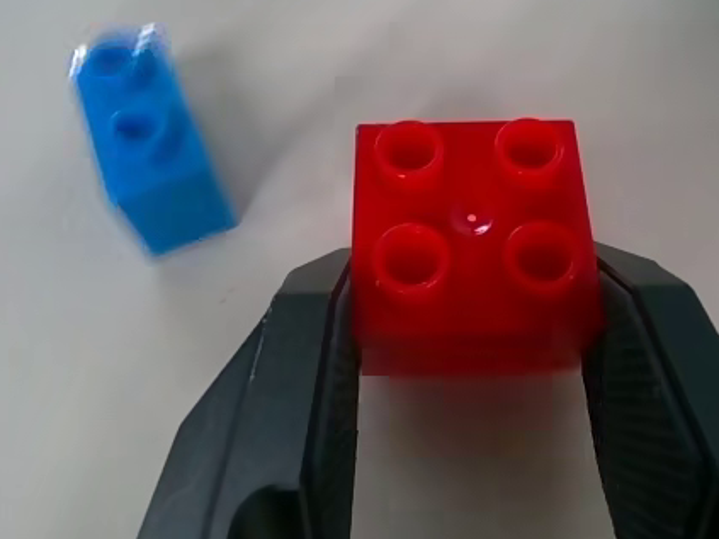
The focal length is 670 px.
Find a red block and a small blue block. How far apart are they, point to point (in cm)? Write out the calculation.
Red block: at (475, 272), depth ≈ 8.2 cm
Small blue block: at (158, 174), depth ≈ 10.1 cm
Difference across the image ≈ 4.8 cm
Depth difference = 10.1 - 8.2 = 1.9 cm
Straight-line distance = √(difference across the image² + depth difference²) = √(4.8² + 1.9²) = 5.2 cm
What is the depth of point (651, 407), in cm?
6.6
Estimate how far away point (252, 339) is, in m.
0.070
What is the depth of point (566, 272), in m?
0.081
